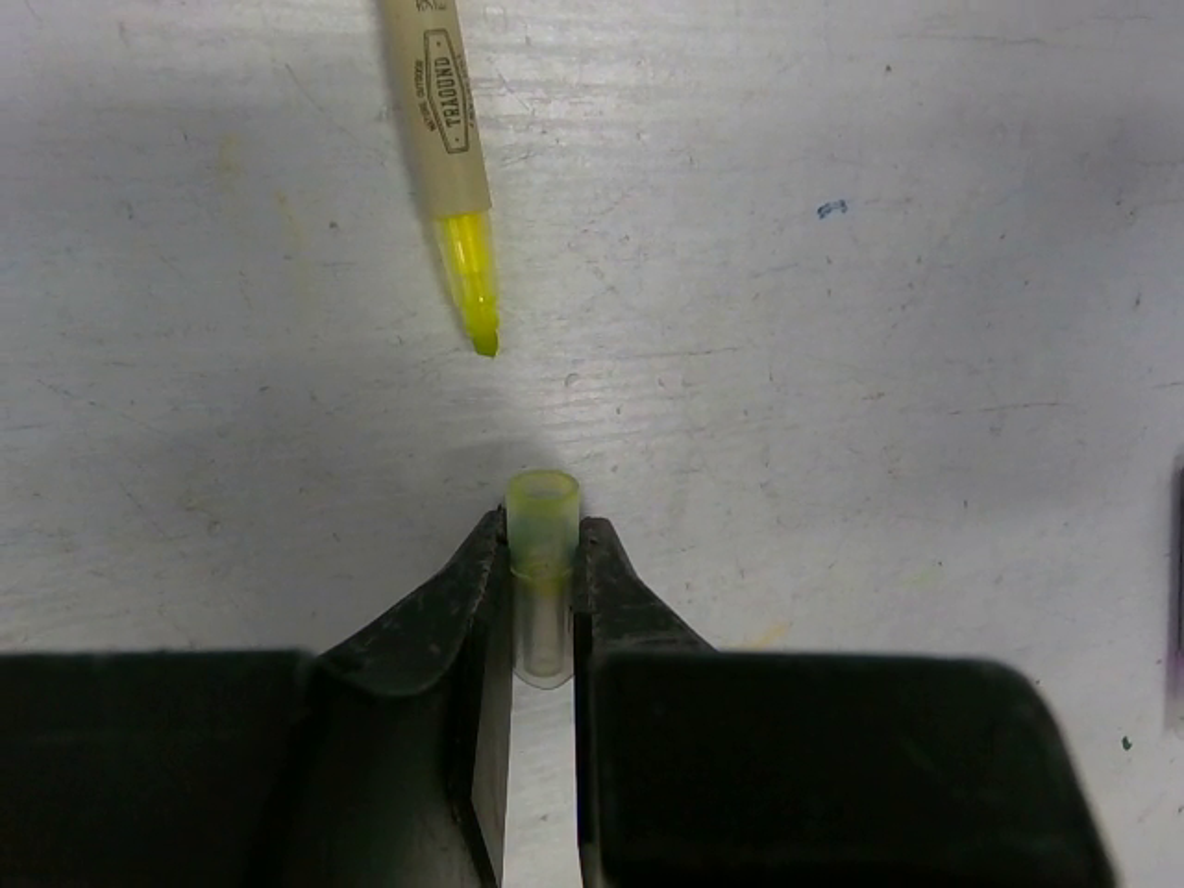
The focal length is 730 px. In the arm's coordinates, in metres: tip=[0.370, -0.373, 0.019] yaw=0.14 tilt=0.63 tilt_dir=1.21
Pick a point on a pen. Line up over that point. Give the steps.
Pen: pixel (420, 28)
Going straight down, the gripper lands at: (545, 522)
Error right in the image ≈ -0.021 m
Error up in the image ≈ 0.090 m
Image right, in the arm's axes = (cos(yaw), sin(yaw)) = (cos(0.14), sin(0.14)) = (0.990, 0.140)
Image up, in the arm's axes = (-sin(yaw), cos(yaw)) = (-0.140, 0.990)
Move = error right × image right + error up × image up = -0.021 × (0.990, 0.140) + 0.090 × (-0.140, 0.990) = (-0.033, 0.086) m
Goal = tip + move = (0.370, -0.373) + (-0.033, 0.086) = (0.337, -0.287) m
Length of the move = √((-0.033)² + 0.086²) = 0.092 m
Lined up to begin with (within 0.02 m)? 0.092 ≥ 0.02, so no
